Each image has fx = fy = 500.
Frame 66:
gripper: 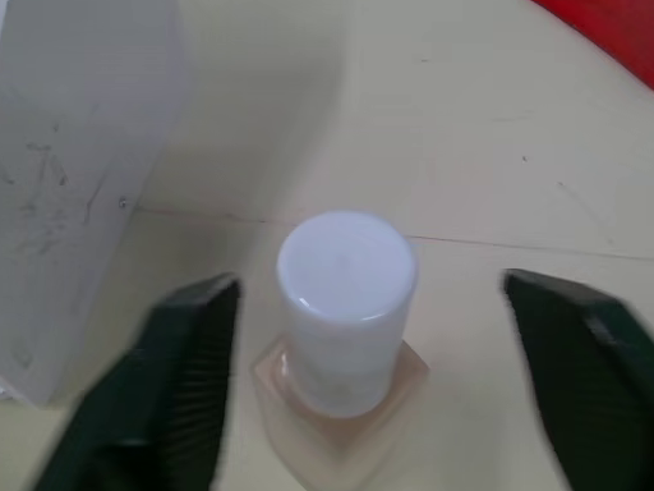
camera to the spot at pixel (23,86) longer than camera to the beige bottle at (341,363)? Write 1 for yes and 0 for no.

1

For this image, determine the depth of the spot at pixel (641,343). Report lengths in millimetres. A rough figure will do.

Maybe 68 mm.

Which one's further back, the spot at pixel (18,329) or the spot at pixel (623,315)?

The spot at pixel (18,329), by depth.

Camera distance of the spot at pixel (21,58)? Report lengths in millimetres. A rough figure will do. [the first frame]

128 mm or so.

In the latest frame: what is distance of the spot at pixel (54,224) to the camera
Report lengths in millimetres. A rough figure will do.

157 mm or so.

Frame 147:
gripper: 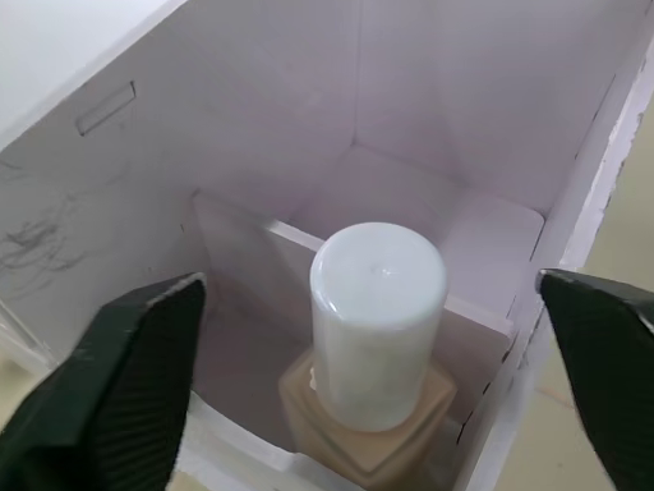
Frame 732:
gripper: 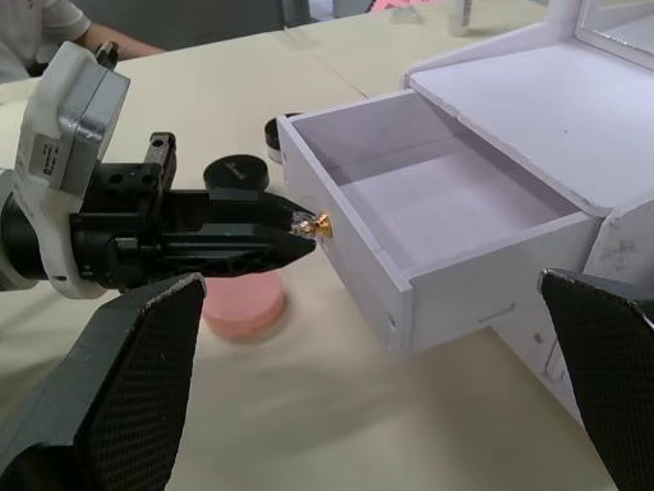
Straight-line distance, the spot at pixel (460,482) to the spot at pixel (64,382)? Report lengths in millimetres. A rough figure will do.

Straight line: 223 mm.

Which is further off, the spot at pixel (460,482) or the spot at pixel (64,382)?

Looks like the spot at pixel (460,482).

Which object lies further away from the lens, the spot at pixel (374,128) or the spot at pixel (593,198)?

Farther: the spot at pixel (374,128)

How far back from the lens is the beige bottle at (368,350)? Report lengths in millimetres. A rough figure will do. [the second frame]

It's 96 mm away.

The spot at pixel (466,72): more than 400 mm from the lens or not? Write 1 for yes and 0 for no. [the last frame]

0

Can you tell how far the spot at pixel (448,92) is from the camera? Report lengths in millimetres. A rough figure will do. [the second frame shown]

It's about 217 mm away.

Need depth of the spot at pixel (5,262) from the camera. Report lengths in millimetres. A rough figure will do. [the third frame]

Looks like 238 mm.

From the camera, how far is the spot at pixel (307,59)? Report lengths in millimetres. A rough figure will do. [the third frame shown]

The depth is 670 mm.

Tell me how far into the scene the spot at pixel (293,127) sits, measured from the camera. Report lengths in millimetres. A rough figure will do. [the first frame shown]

Roughly 261 mm from the viewpoint.

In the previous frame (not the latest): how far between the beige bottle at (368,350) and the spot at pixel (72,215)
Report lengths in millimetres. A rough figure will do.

My estimate is 73 mm.

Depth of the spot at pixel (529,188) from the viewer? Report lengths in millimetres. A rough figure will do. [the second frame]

229 mm.

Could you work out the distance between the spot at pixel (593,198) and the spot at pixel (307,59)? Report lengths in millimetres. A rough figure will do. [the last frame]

I'd say 543 mm.

